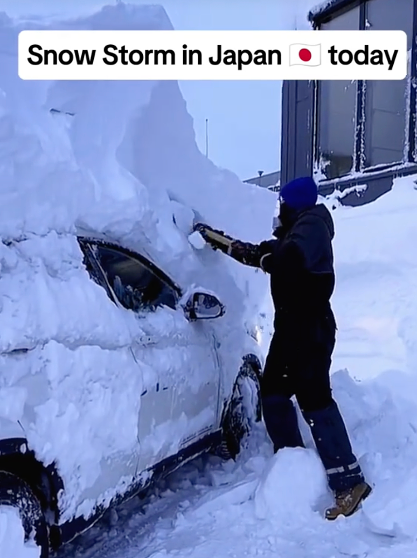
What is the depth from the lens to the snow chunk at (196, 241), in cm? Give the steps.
Opposite edges: (191, 233), (203, 248)
Actual size across the view: about 13.6 cm
Size in the image = sqrt((203 - 191)^2 + (248 - 233)^2) = 19 px
Focal length: about 660 px
Distance = focal length * actual size / size in the image = 660 * 13.6 / 19 = 472.4 cm
